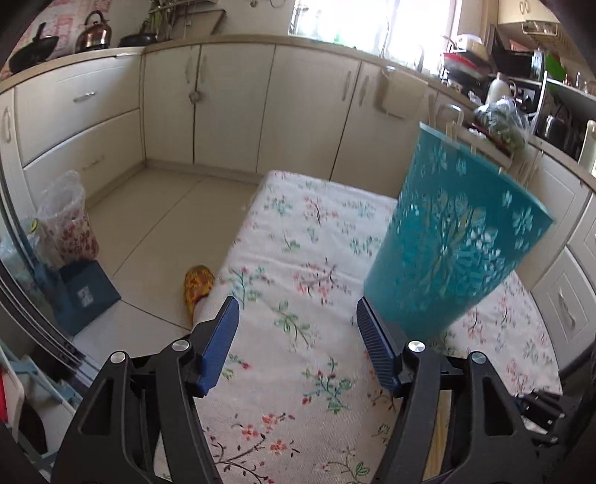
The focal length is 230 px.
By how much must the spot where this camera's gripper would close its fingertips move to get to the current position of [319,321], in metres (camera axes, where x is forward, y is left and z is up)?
(0.050, -0.019, -0.030)

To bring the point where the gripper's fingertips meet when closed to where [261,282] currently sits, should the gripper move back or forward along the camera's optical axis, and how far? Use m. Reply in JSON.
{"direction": "forward", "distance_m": 0.067}

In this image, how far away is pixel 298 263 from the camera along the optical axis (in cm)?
22.5

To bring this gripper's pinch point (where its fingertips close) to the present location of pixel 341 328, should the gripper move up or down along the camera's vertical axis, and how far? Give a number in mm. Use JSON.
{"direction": "down", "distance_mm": 37}

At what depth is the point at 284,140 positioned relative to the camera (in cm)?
99.7

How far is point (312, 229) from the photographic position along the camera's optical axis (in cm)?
27.0

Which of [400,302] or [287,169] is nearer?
[400,302]

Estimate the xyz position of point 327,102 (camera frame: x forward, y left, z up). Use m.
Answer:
(0.852, -0.138, 0.605)

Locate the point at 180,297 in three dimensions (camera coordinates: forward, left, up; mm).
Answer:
(625, 352, -168)

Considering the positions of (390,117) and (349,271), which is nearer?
(349,271)

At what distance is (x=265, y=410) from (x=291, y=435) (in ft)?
0.078

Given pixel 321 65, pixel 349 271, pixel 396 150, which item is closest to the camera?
pixel 349 271

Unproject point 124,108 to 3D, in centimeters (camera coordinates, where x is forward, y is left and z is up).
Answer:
(78.3, 89.4, 69.9)

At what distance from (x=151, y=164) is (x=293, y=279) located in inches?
54.35

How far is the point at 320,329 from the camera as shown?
174mm

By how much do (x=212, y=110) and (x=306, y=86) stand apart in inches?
18.13

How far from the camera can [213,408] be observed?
0.358 feet

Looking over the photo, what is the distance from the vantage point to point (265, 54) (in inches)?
28.82

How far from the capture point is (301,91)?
0.835m

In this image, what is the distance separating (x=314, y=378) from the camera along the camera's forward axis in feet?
0.465

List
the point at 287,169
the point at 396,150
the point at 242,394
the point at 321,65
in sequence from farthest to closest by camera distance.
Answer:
the point at 287,169 > the point at 396,150 > the point at 321,65 > the point at 242,394

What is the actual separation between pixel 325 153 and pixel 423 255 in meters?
0.974

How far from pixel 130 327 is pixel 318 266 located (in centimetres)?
60.8

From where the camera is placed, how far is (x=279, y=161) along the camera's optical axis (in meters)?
1.068

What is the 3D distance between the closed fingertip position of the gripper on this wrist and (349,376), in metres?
0.078

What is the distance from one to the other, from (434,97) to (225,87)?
946mm

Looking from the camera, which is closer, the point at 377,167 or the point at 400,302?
the point at 400,302
